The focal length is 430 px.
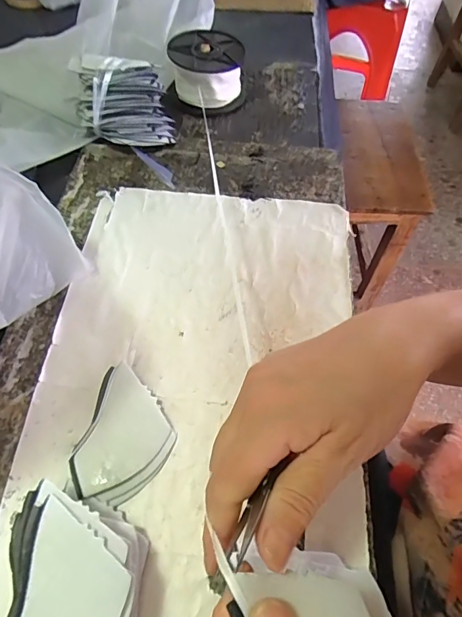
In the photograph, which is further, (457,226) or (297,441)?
(457,226)

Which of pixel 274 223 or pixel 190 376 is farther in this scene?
pixel 274 223

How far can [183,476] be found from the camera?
0.997 feet

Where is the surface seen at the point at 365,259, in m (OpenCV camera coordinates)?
(0.349, -0.127, 1.111)

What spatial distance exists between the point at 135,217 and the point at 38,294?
4.92 inches

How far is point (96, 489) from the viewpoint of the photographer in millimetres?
290

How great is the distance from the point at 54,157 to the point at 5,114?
0.120 meters

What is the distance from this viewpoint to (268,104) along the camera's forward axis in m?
0.557

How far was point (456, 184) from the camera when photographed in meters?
1.607

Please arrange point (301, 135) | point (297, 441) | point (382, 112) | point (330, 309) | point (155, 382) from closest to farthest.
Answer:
1. point (297, 441)
2. point (155, 382)
3. point (330, 309)
4. point (301, 135)
5. point (382, 112)

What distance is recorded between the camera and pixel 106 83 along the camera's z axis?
17.60 inches

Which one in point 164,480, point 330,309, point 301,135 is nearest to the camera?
point 164,480

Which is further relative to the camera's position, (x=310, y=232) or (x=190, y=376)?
(x=310, y=232)

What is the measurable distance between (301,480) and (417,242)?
55.01 inches

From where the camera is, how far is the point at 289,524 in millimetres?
182

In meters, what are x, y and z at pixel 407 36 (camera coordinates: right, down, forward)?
(0.901, -1.389, 2.190)

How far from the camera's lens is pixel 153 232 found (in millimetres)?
428

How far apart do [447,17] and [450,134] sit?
0.725 meters

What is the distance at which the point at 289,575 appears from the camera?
187 millimetres

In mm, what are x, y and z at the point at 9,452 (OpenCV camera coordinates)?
(-161, 105, 311)

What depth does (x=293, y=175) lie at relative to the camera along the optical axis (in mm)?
476

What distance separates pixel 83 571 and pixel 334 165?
443 millimetres

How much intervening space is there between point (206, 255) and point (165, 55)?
27.3 centimetres
